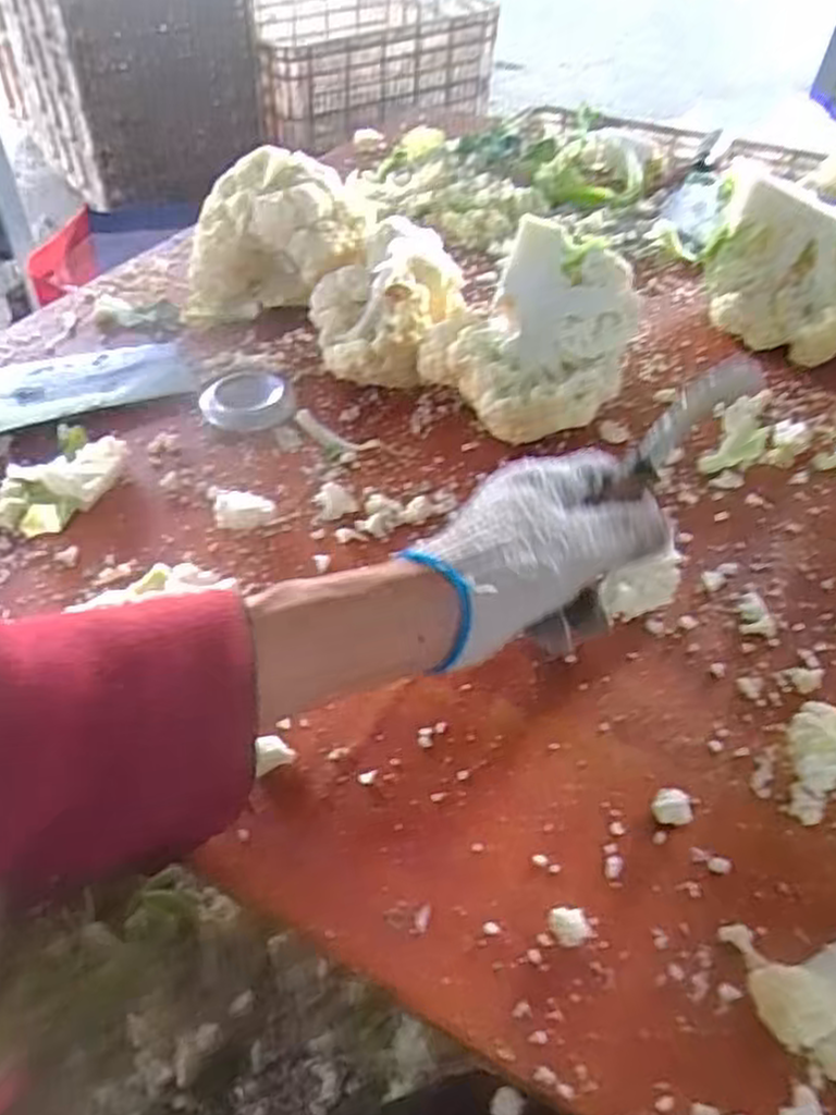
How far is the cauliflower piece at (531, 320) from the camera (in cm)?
53.9
